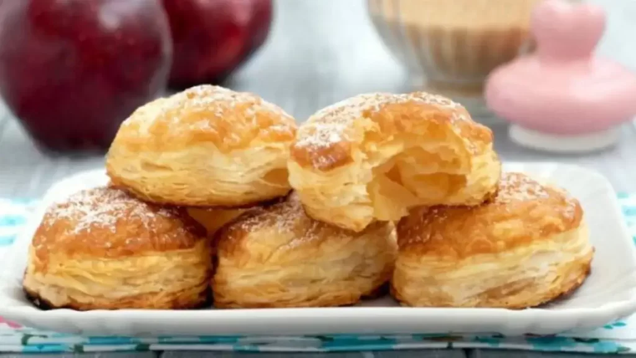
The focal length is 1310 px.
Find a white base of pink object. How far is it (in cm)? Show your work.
Location: (564, 141)
Endpoints: (510, 138), (617, 141)
Apparent span = sqrt((617 - 510)^2 + (141 - 138)^2) = 107 px
Actual span ≈ 5.3 cm
Distance from the camera = focal length * actual span / apparent span = 1310 * 5.3 / 107 = 64.9 cm
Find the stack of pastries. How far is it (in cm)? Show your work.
Location: (305, 211)
Endpoints: (46, 215), (580, 211)
Apparent span = sqrt((580 - 46)^2 + (215 - 211)^2) = 534 px
Actual span ≈ 18.0 cm
Distance from the camera = focal length * actual span / apparent span = 1310 * 18.0 / 534 = 44.2 cm
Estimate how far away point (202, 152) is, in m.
0.453
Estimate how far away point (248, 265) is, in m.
0.438
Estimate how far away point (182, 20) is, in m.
0.718
